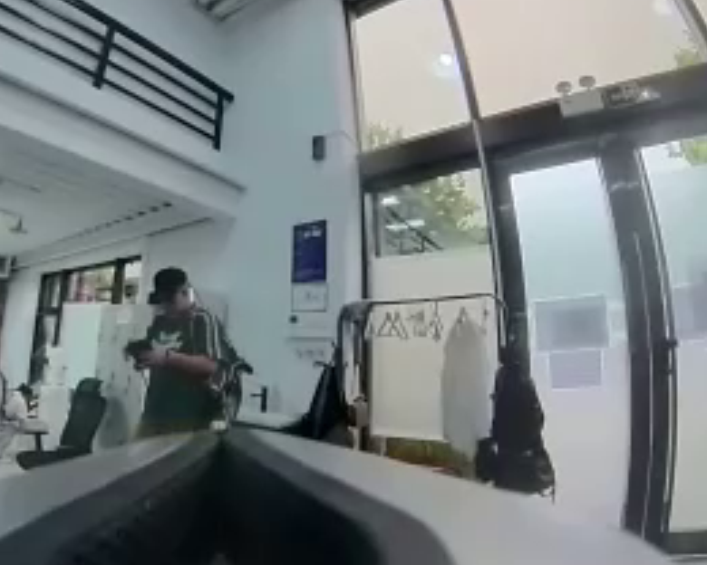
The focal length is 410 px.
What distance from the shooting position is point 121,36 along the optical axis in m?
2.557

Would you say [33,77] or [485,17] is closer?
[33,77]

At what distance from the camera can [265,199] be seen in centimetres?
329.3

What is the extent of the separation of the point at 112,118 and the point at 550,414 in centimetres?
330.2

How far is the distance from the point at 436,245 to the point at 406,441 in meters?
1.316

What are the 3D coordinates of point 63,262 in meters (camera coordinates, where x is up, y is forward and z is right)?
(0.193, 4.654, -3.873)

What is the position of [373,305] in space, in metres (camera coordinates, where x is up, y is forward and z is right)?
(-0.148, 2.714, 0.132)

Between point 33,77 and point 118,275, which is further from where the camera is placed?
point 118,275

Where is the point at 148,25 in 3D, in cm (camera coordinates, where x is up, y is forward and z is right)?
(224.9, 283.0, -167.1)

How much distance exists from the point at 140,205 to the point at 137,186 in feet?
4.225

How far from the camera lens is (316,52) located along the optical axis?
3.296 metres

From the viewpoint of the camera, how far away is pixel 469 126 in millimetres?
2893

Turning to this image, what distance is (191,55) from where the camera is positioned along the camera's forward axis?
3.288m

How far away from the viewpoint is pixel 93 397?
9.725ft

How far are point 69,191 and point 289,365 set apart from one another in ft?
8.841

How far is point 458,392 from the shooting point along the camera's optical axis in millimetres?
2404

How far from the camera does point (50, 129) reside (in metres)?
1.888

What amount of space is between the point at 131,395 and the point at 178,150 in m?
2.015

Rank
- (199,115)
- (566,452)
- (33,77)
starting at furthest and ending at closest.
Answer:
(199,115)
(566,452)
(33,77)

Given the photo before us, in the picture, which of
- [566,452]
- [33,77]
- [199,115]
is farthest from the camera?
[199,115]

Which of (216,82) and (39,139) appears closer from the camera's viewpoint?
(39,139)

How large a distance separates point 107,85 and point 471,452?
340.6 cm

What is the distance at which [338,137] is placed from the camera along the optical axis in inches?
121.27
